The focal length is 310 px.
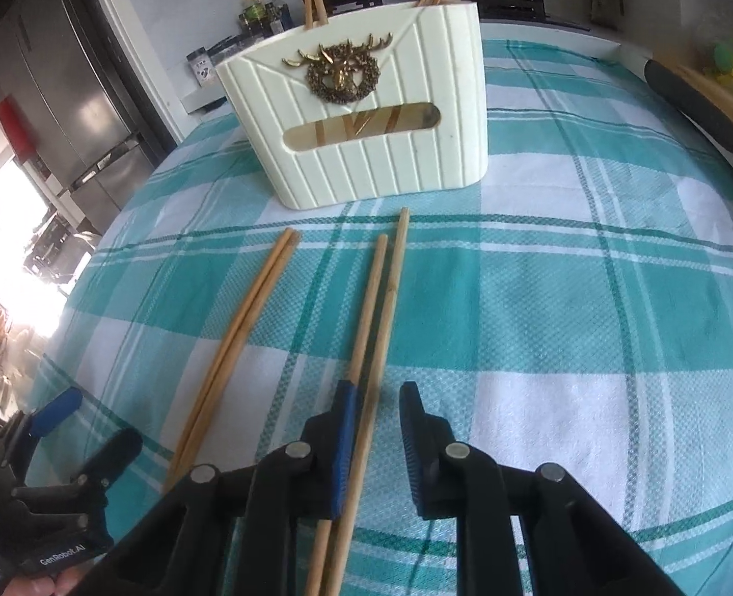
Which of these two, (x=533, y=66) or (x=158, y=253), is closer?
(x=158, y=253)

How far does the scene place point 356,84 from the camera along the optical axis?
0.140 metres

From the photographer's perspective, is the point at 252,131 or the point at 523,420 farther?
the point at 252,131

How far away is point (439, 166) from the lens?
0.184 metres

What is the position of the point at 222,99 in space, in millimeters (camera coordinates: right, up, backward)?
(-363, 499, -609)

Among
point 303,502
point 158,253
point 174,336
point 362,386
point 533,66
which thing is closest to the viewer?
point 303,502

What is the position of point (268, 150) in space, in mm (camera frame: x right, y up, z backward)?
(-63, 95, -180)

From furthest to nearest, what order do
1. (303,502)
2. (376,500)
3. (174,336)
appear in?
(174,336), (376,500), (303,502)

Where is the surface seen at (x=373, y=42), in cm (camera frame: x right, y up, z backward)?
(0.2, 12.9, -11.9)

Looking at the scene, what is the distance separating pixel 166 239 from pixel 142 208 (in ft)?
0.501

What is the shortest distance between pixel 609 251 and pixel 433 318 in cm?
11.7

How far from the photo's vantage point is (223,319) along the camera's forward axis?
184 mm

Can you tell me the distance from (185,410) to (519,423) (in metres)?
0.176

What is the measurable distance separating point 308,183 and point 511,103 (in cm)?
23.5

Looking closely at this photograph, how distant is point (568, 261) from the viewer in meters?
0.146

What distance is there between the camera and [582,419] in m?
0.103

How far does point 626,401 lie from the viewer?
0.323 ft

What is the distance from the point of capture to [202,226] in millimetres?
256

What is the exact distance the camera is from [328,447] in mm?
76

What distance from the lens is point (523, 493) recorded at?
5.8 centimetres

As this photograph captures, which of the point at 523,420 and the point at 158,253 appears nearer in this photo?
the point at 523,420

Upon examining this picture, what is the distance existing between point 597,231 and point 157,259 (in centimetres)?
35.9
